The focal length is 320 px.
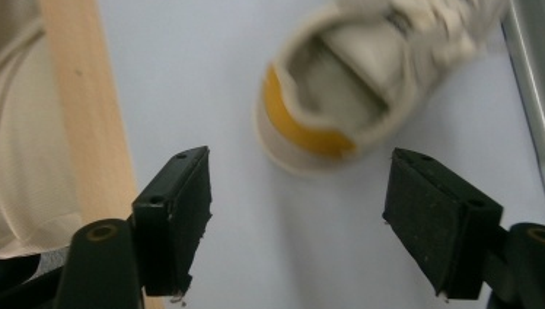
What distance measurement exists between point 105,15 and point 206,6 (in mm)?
59

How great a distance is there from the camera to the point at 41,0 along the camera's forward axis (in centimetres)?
19.8

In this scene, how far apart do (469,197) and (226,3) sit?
0.161 metres

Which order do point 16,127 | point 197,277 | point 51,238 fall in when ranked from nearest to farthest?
point 197,277
point 16,127
point 51,238

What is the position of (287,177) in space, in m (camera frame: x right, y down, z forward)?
(0.008, 0.013, 0.178)

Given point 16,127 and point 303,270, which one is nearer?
point 303,270

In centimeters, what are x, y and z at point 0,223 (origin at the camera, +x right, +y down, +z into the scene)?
(-24.1, 6.2, 27.5)

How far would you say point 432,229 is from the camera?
79 millimetres

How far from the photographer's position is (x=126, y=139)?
180mm

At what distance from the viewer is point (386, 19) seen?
12.3cm

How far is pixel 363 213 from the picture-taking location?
179 millimetres

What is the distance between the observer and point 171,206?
0.070 meters

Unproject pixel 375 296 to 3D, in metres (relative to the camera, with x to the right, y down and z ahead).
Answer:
(0.058, 0.080, 0.178)

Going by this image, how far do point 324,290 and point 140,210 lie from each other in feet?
0.455

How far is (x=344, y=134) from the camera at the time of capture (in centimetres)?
11.5

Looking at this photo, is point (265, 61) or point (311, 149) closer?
point (311, 149)

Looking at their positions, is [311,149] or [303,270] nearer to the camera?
[311,149]

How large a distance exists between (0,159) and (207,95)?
0.202 m

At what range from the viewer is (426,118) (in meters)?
0.181

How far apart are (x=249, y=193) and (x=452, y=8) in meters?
0.125

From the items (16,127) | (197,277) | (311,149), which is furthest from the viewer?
(16,127)

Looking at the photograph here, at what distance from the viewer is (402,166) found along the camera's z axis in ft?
0.301

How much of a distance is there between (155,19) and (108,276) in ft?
0.537
